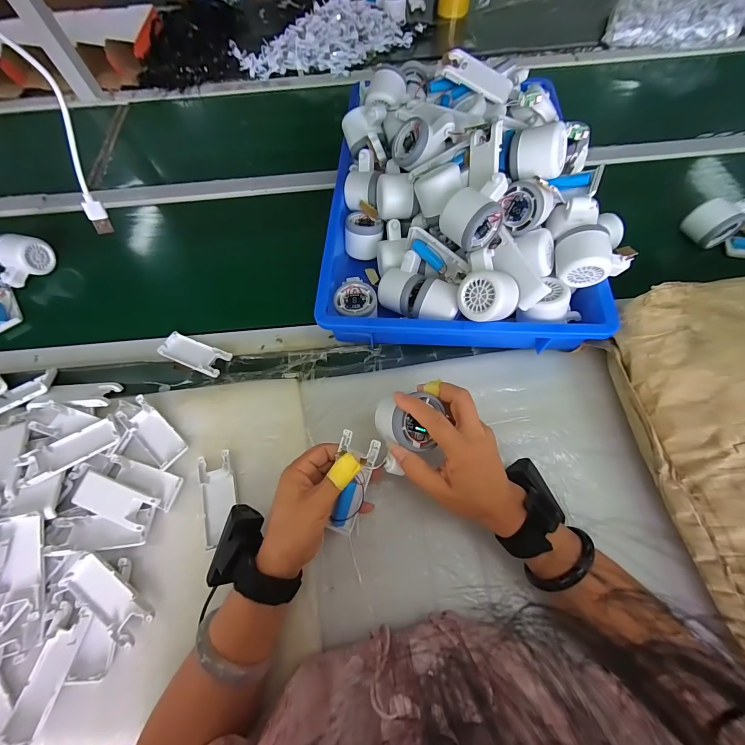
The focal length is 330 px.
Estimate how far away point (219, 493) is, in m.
0.38
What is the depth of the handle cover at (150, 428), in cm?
41.5
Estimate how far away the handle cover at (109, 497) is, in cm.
38.2
